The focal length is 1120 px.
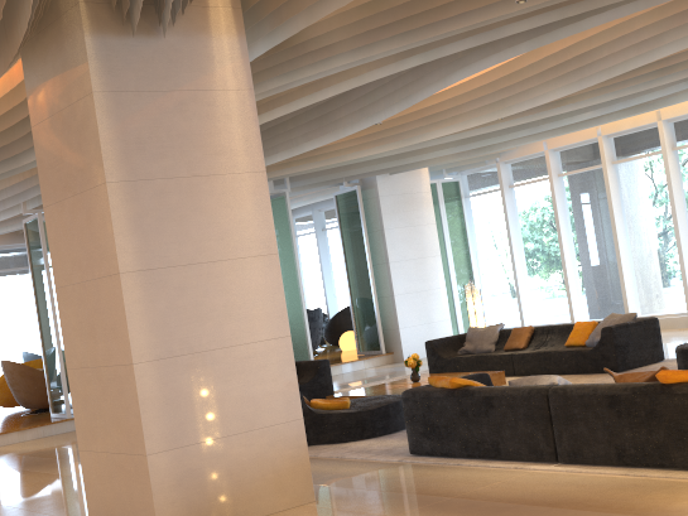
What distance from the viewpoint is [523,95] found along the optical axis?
14325 millimetres

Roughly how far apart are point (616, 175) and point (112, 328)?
43.6 feet

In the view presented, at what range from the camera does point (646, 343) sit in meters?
13.6

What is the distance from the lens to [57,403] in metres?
18.1

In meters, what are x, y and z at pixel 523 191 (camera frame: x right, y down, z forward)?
(3.48, -1.30, 21.51)

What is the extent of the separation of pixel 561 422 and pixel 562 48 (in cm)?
567

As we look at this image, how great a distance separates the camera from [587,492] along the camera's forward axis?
712 centimetres

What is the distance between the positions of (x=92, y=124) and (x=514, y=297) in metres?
15.1

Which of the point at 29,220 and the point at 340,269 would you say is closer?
the point at 29,220

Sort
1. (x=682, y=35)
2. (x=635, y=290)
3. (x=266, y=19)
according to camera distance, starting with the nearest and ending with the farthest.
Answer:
(x=266, y=19), (x=682, y=35), (x=635, y=290)

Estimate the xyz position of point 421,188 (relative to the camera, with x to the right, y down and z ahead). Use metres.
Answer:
(1.48, -1.34, 21.49)

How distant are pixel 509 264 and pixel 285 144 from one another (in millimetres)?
7588

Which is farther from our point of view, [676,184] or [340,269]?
[340,269]

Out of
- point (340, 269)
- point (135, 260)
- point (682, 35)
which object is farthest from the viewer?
point (340, 269)

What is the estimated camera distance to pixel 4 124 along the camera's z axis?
40.3 ft

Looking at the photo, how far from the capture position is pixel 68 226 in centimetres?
847

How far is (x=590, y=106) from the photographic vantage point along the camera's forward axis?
53.8ft

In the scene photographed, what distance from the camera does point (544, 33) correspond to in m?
10.2

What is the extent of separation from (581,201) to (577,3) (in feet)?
37.5

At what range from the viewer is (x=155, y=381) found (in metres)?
7.87

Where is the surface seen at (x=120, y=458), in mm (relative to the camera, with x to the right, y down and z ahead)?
(-1571, 1422, 8151)

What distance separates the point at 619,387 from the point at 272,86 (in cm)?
471
